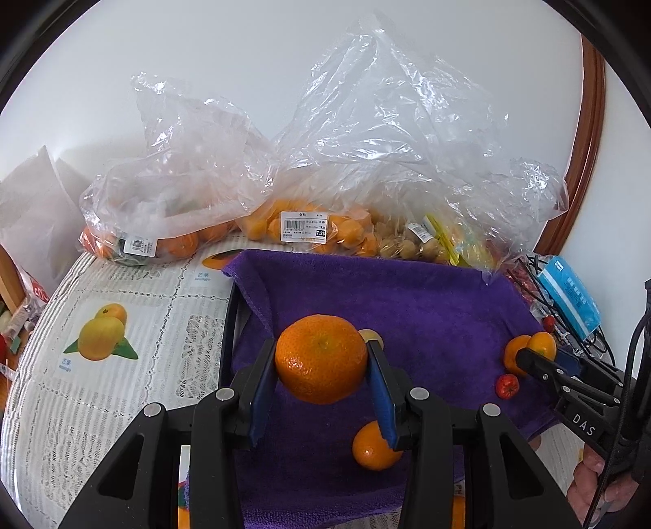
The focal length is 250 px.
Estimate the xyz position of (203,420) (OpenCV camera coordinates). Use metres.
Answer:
(-0.035, 0.041, 0.060)

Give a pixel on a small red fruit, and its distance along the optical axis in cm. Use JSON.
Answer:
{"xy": [507, 385], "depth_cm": 16.7}

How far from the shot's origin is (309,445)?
13.3 cm

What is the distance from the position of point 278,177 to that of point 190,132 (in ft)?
0.27

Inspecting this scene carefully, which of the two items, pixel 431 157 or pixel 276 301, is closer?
pixel 431 157

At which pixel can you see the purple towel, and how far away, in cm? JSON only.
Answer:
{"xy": [428, 310], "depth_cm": 25.3}

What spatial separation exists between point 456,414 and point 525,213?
17.6cm

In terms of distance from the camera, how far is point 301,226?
11.32 inches

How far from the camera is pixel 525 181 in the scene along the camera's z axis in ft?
0.46

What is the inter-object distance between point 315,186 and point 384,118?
0.428 feet

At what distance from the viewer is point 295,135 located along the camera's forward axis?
0.18 metres

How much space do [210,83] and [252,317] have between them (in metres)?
0.34

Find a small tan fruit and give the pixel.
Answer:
[372, 336]

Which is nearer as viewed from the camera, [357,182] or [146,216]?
[146,216]

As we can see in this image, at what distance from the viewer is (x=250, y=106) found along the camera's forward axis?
0.29 metres

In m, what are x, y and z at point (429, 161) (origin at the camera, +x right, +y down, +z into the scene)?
(0.063, -0.070, 0.124)

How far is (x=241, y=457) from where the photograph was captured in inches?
4.64

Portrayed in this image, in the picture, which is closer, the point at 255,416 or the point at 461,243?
the point at 255,416

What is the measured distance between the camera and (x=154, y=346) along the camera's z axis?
6.51 inches

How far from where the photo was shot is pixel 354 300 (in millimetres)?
244

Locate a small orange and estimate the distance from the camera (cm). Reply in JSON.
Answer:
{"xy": [372, 445], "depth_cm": 11.8}

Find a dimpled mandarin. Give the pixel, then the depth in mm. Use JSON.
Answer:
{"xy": [321, 357], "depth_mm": 95}
